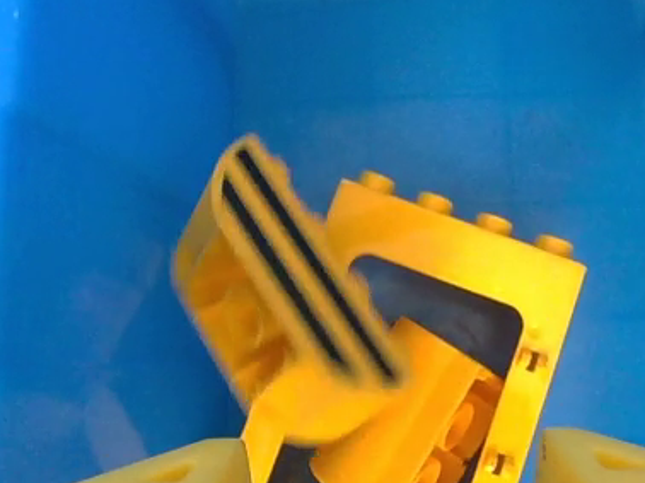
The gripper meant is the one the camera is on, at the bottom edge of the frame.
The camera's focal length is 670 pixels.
**Question:** What distance along the pointing axis separates the jaws from the orange brick at (x=410, y=458)? Measure in cm. Number only.
**Answer:** 4.2

**Question:** Please report the left/right offset of the orange brick at (x=410, y=458) from the gripper. Measure in cm. Number only. Count right as positive.
**Answer:** +0.5

